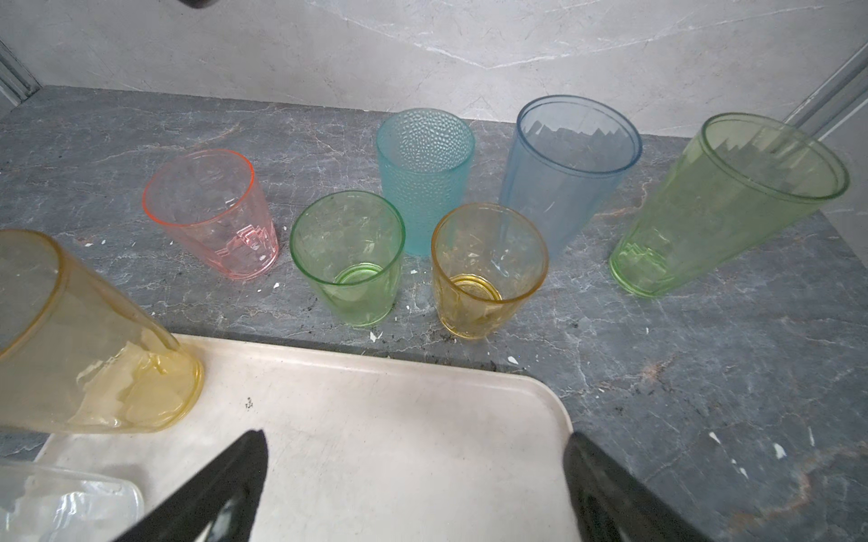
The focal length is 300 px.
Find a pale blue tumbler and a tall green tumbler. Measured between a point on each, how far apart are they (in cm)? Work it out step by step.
Pale blue tumbler: at (420, 190), depth ≈ 23.6 cm
Tall green tumbler: at (755, 155), depth ≈ 23.0 cm
Gap across the image ≈ 25.5 cm
Depth gap = 23.6 − 23.0 = 0.6 cm
Distance = √(gap across the image² + depth gap²) = √(25.5² + 0.6²) = 25.5 cm
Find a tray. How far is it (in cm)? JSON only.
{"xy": [411, 450], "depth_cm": 22.9}
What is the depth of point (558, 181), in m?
0.20
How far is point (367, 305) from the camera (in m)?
0.24
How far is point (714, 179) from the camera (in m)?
0.20
